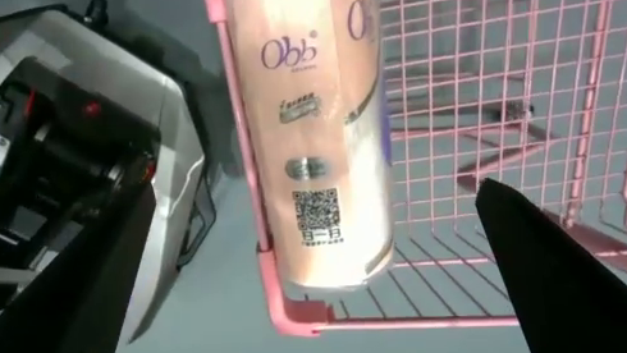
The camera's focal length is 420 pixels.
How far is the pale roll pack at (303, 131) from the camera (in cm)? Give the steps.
Physical size ≈ 7.9 cm
Edge pixels: (249, 135), (381, 126)
Size in the image = √((381 − 249)² + (135 − 126)²) = 132 px
Depth = focal length × physical size / size in the image = 420 × 7.9 / 132 = 25.1 cm
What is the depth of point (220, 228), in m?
1.038
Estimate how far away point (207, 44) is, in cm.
85.7
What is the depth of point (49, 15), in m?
0.668
